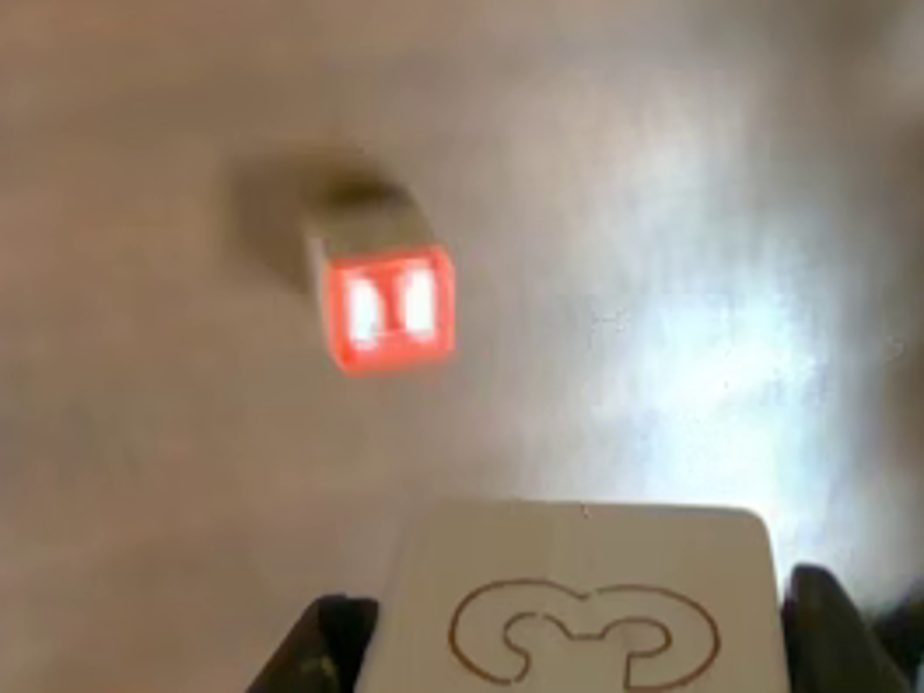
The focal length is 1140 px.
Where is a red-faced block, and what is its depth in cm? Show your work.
Position in the image: (379, 253)
Endpoints: (364, 195), (404, 365)
Size in pixels = √((404 - 364)² + (365 - 195)²) = 175 px
True size ≈ 4.7 cm
Distance from the camera = focal length × true size / size in pixels = 1140 × 4.7 / 175 = 30.6 cm
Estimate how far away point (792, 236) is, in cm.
35.7
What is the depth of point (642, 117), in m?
0.32
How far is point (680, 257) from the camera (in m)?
0.35
